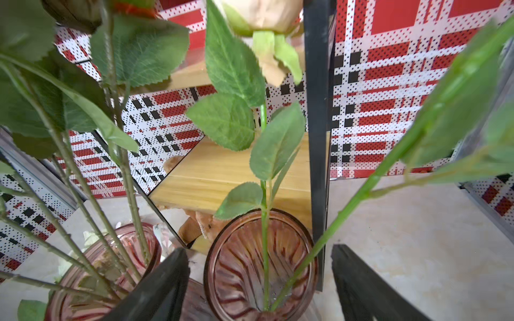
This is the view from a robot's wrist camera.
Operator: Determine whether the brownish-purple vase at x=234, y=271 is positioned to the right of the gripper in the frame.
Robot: no
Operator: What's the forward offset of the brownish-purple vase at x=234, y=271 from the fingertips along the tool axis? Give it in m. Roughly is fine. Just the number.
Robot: 0.05
